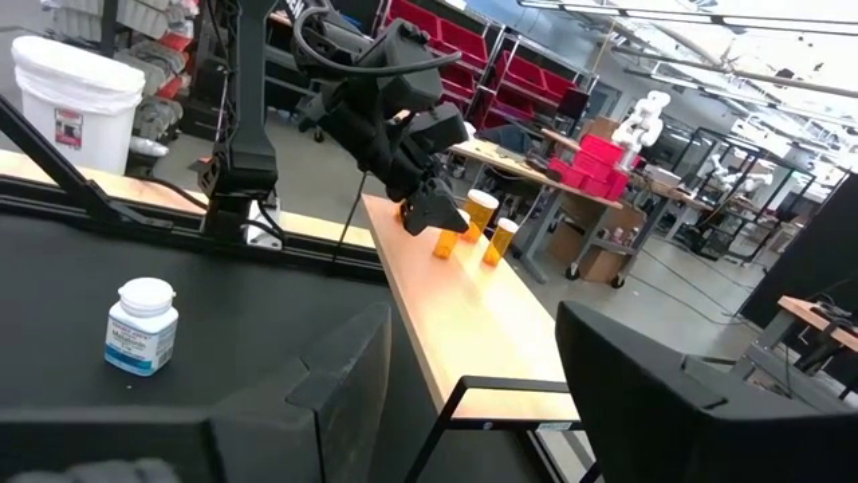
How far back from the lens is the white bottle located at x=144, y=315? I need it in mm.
381 mm.
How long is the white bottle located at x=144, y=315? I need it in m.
Around 0.090 m, longest side.
